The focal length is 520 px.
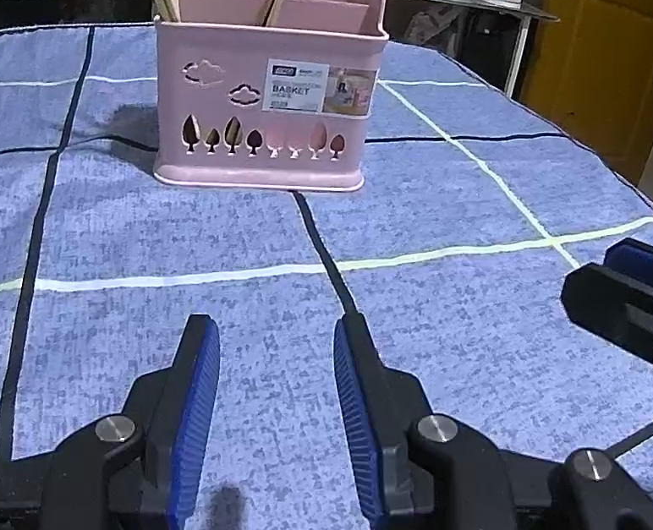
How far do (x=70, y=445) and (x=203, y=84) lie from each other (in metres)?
0.269

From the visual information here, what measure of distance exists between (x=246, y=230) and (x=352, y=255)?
64 millimetres

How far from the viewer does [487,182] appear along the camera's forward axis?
1.298 ft

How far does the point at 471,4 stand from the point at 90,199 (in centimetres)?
126.8

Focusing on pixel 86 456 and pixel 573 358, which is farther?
pixel 573 358

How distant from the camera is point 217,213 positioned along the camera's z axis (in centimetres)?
31.1

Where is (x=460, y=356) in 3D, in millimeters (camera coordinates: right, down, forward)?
(66, 46, 250)

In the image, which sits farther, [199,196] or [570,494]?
[199,196]

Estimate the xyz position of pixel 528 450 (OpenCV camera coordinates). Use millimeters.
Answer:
(90, 84, 209)

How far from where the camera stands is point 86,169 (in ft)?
1.042

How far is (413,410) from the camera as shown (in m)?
0.090

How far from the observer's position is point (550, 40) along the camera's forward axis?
1437 mm

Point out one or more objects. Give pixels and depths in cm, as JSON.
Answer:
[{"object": "pink utensil basket", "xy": [271, 103], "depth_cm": 31.4}]

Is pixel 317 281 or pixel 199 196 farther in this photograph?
pixel 199 196

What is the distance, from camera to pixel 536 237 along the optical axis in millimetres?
345

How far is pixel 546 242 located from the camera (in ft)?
1.126

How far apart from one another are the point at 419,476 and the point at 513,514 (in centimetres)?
1.7

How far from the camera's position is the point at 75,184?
0.304m
